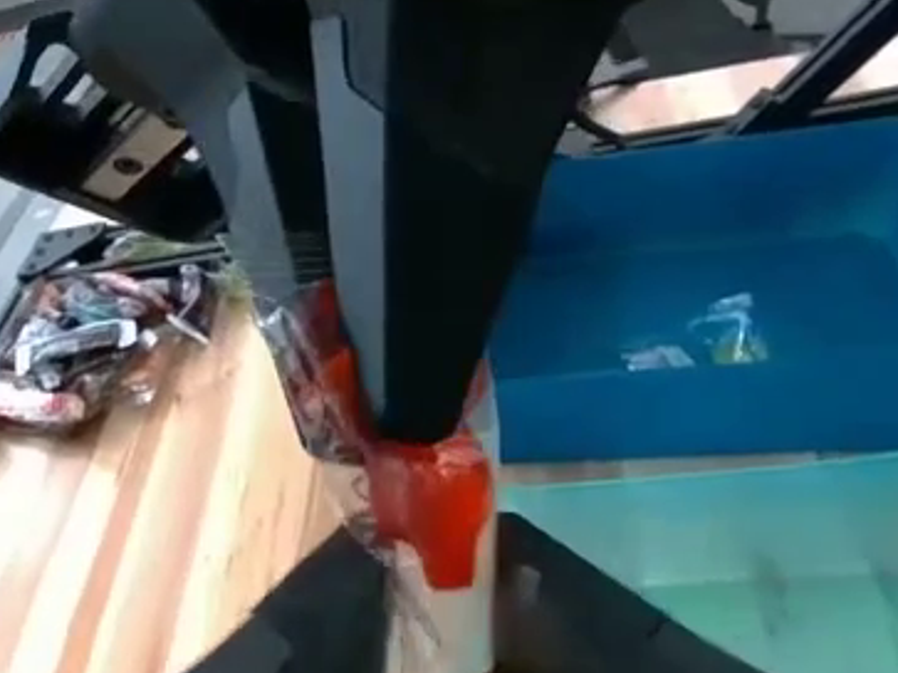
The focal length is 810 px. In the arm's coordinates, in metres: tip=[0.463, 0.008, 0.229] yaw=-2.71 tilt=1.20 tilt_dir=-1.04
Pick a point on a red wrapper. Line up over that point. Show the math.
Red wrapper: pixel (439, 513)
Where the gripper would land: (443, 555)
Error right in the image ≈ 0.002 m
Error up in the image ≈ -0.007 m, ignoring height (the point only appears above the landing spot because of the viewpoint)
Image right, in the arm's axes = (cos(yaw), sin(yaw)) = (cos(-2.71), sin(-2.71)) = (-0.908, -0.418)
Image up, in the arm's axes = (-sin(yaw), cos(yaw)) = (0.418, -0.908)
Move = error right × image right + error up × image up = 0.002 × (-0.908, -0.418) + (-0.007) × (0.418, -0.908) = (-0.005, 0.006) m
New position = tip + move = (0.463, 0.008) + (-0.005, 0.006) = (0.458, 0.014) m
Distance to move = √((-0.005)² + 0.006²) = 0.008 m
Lined up already (within 0.02 m)? 0.008 < 0.02, so yes
